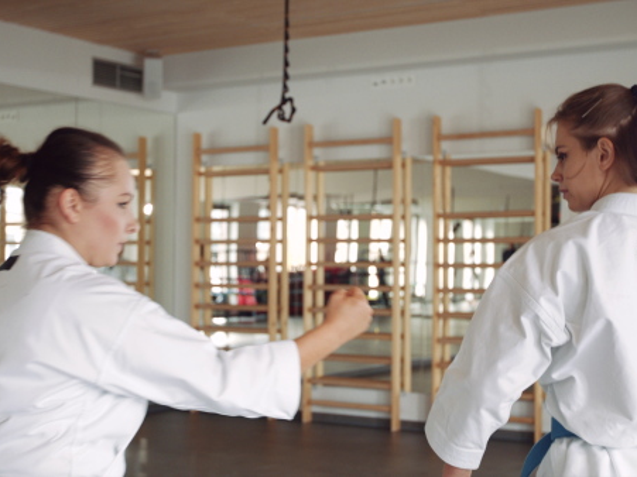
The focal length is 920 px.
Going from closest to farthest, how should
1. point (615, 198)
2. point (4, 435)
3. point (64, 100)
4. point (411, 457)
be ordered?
point (4, 435), point (615, 198), point (411, 457), point (64, 100)

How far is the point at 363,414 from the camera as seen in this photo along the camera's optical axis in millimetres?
7162

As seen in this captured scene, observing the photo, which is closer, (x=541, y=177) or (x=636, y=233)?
(x=636, y=233)

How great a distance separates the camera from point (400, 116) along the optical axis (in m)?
7.00

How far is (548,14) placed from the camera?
6.12 meters

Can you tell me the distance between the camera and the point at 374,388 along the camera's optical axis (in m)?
7.08

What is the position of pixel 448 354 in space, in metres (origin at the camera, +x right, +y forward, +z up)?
(0.97, 6.91, -0.87)

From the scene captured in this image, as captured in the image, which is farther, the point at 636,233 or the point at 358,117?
the point at 358,117

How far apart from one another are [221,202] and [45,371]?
21.1 feet

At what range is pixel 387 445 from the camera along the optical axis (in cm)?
632

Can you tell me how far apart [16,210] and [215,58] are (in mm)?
2000

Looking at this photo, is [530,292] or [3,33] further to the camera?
[3,33]

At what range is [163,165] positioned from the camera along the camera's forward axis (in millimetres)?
7953

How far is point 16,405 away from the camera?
4.59 feet

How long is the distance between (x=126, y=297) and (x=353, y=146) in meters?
5.81

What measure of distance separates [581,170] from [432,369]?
5.08m

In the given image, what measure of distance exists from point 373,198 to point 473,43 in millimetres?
1409

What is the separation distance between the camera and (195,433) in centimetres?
674

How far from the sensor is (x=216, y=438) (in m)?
6.56

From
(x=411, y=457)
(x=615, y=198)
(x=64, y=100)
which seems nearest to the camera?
(x=615, y=198)

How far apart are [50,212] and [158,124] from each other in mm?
6448

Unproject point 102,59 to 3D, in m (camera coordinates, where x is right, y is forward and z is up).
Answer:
(-1.70, 7.23, 1.41)

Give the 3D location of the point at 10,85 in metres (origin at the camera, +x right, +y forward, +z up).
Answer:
(-2.20, 6.57, 1.10)
